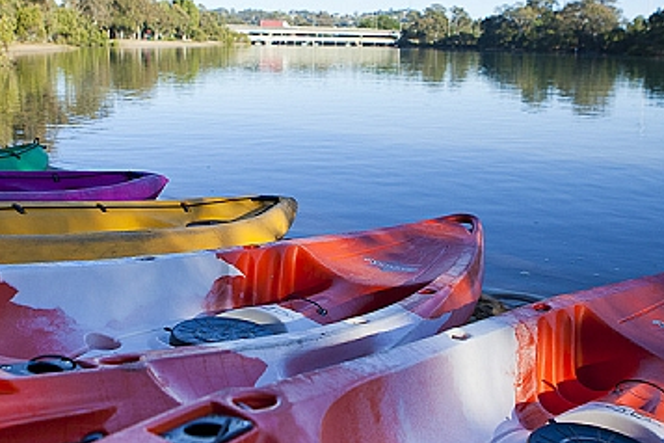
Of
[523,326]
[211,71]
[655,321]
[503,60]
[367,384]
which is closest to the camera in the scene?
[367,384]

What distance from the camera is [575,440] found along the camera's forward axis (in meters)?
3.00

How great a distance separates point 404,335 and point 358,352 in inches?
15.8

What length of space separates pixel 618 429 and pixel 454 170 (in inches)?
368

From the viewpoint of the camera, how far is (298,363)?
323 cm

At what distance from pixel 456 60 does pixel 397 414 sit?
67225mm

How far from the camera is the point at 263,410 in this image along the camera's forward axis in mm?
2152

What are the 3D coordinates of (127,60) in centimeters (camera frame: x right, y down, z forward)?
(-1617, -1273, 5338)

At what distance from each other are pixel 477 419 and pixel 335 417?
3.39 ft

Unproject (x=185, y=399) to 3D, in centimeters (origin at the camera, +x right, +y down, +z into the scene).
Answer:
(-56, 67, 264)

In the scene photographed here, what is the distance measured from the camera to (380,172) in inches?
478

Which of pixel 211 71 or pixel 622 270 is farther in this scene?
pixel 211 71

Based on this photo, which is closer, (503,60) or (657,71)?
(657,71)

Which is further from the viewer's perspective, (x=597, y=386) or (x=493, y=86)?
(x=493, y=86)

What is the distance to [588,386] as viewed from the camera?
388 cm

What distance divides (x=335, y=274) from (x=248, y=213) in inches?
76.4

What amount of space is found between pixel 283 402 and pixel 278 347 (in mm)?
986

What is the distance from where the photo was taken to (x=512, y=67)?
50294mm

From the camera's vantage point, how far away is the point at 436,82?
3392 centimetres

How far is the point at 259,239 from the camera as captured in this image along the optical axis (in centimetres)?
605

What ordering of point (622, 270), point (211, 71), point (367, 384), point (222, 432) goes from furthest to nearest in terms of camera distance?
point (211, 71) → point (622, 270) → point (367, 384) → point (222, 432)

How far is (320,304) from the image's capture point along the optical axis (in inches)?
186

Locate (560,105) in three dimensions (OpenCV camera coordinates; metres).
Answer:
(7.81, -3.98, 23.29)
